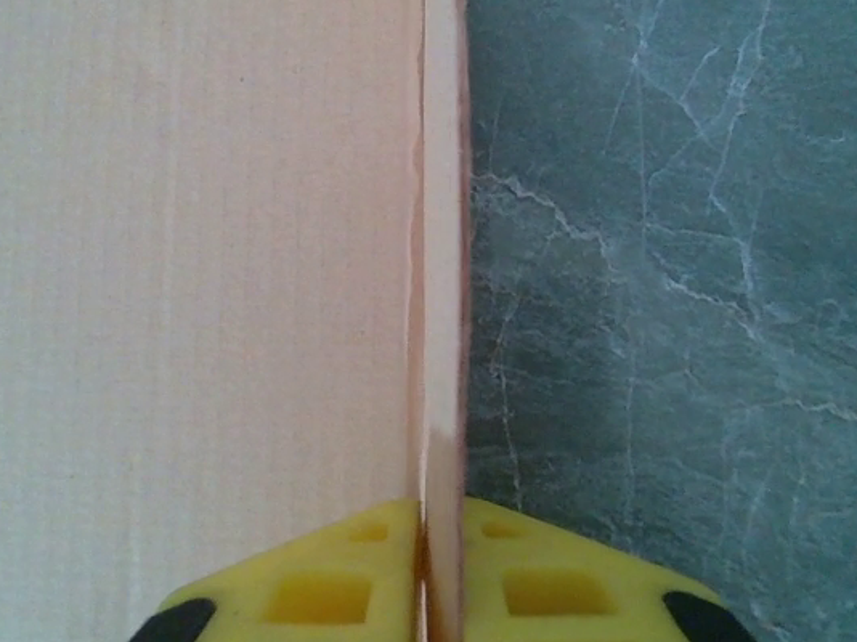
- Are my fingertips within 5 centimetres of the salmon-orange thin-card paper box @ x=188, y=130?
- no
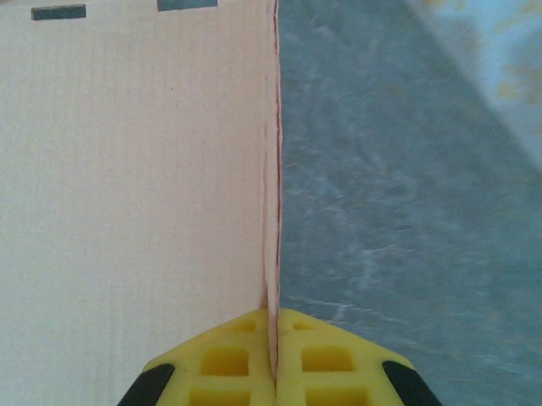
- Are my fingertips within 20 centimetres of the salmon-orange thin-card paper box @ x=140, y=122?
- yes
